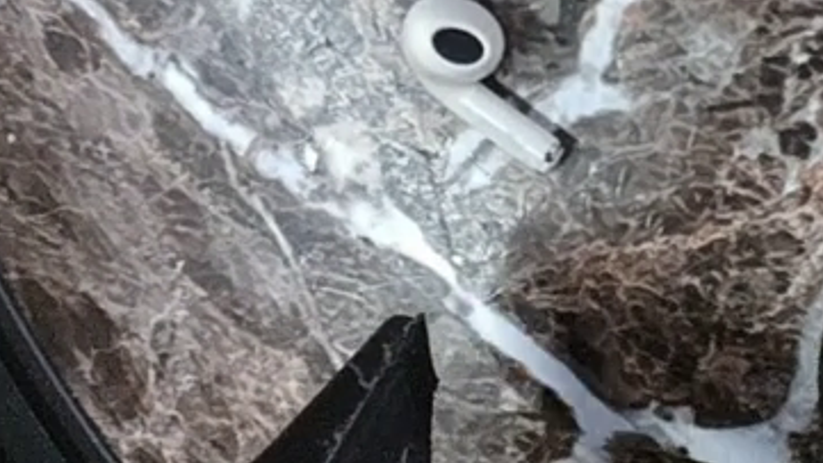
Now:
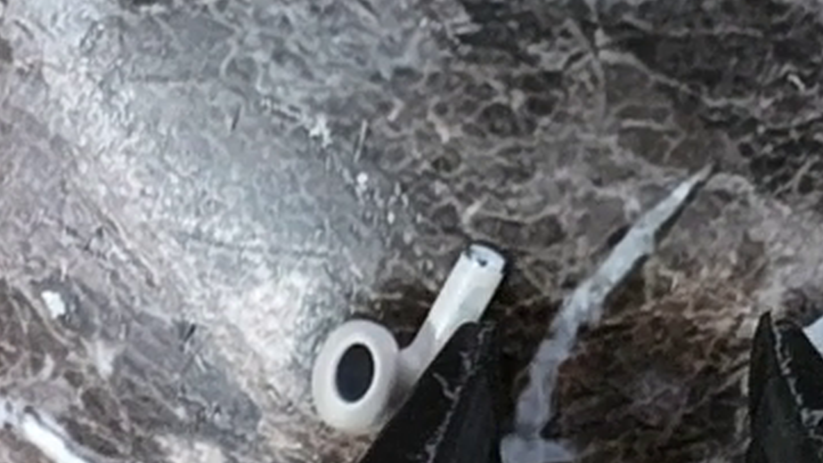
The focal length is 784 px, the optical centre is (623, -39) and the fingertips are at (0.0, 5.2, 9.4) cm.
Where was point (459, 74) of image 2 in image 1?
out of view
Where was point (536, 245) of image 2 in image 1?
out of view
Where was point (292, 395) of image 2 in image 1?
[393, 28]
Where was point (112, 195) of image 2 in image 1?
out of view
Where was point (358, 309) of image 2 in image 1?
out of view
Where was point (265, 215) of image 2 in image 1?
out of view
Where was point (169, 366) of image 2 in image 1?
[298, 4]
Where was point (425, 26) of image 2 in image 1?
out of view
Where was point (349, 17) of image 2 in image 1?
out of view
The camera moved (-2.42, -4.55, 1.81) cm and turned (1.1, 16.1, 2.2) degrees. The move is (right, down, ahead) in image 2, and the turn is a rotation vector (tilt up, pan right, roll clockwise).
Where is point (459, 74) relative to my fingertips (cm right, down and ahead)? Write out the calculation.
Same point in image 1: out of view, so can't triangulate
Depth by eye ≈ 10.2 cm
Right of the camera = (x - centre x) · depth / focal length = (459 - 623) · 10.2 / 784 = -2.1 cm
Down from the camera = (y - centre y) · depth / focal length = (74 - (-39)) · 10.2 / 784 = 1.5 cm
Offset = (right, down, depth) - fingertips = (-2.1, 1.5, 10.2) - (0.0, 5.2, 9.4) = (-2.1, -3.7, 0.8) cm
Between the fingers? no
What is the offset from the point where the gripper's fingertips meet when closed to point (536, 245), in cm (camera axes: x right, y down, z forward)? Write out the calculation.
Same point in image 1: out of view, so can't triangulate
Depth by eye ≈ 10.0 cm
Right of the camera ≈ -1.2 cm
Down from the camera ≈ 3.8 cm
Offset = (right, down, depth) - fingertips = (-1.2, 3.8, 10.0) - (0.0, 5.2, 9.4) = (-1.2, -1.4, 0.6) cm
Between the fingers? maybe
